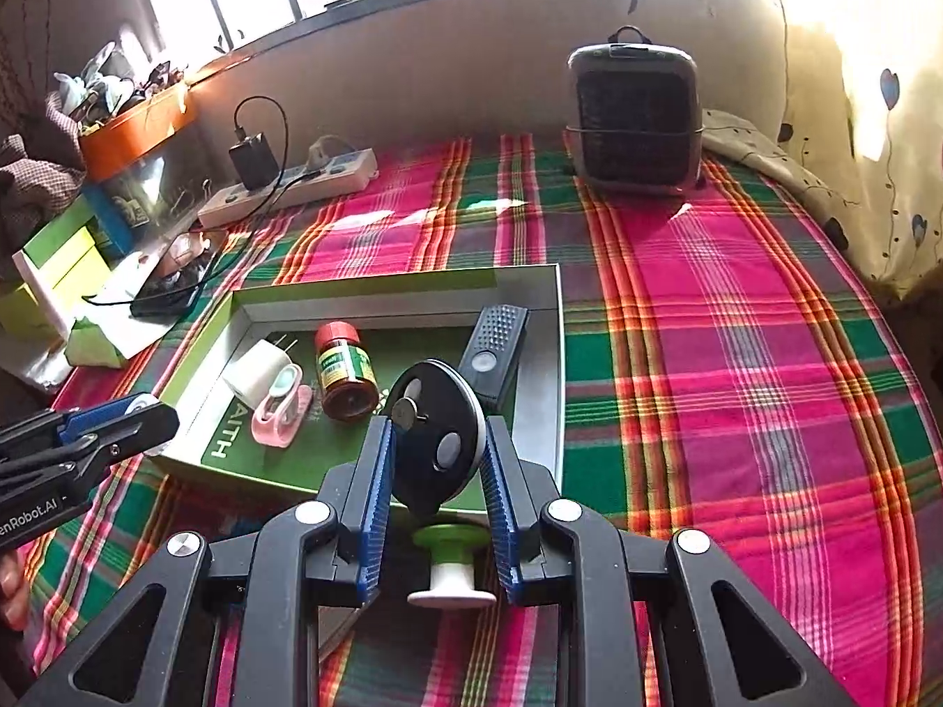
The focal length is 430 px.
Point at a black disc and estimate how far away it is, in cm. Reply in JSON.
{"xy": [440, 422], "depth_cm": 11.3}
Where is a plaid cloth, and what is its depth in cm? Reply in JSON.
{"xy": [742, 397], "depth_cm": 18.1}
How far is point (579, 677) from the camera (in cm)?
3.9
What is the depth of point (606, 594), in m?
0.052
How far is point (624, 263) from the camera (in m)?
0.280
